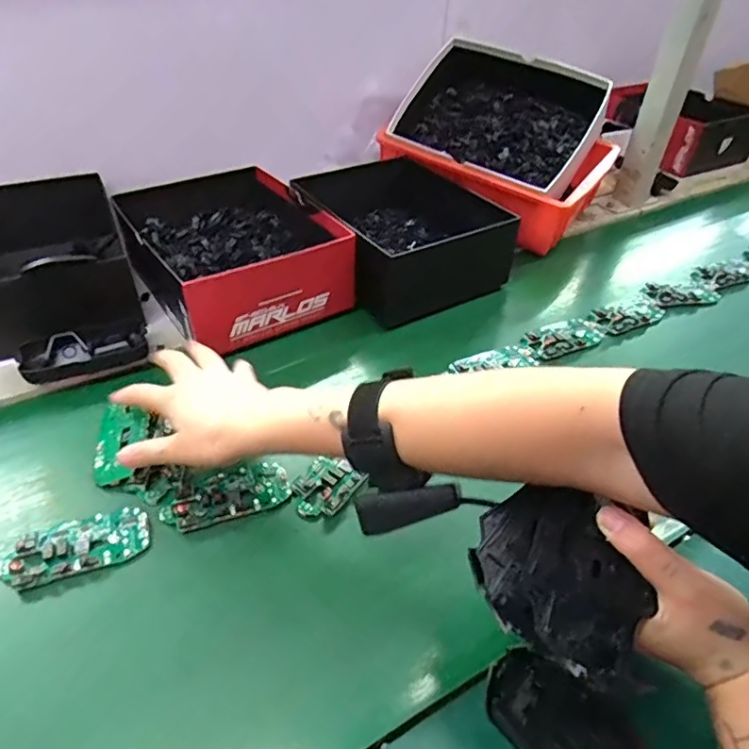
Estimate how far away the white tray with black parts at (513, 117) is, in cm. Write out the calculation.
Edge pixels: (416, 80), (595, 143)
Actual size ≈ 26.4 cm
Size in the image = sqrt((595 - 416)^2 + (143 - 80)^2) = 190 px
Focal length ≈ 550 px
Depth = focal length * actual size / size in the image = 550 * 26.4 / 190 = 76.4 cm
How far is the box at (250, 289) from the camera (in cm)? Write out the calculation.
Edge pixels: (129, 258), (354, 258)
Actual size ≈ 26.2 cm
Size in the image = 354 - 129 = 225 px
Depth = focal length * actual size / size in the image = 550 * 26.2 / 225 = 64.0 cm
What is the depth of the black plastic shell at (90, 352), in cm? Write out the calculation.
Edge pixels: (18, 366), (146, 338)
Actual size ≈ 12.6 cm
Size in the image = sqrt((146 - 18)^2 + (366 - 338)^2) = 131 px
Depth = focal length * actual size / size in the image = 550 * 12.6 / 131 = 52.9 cm
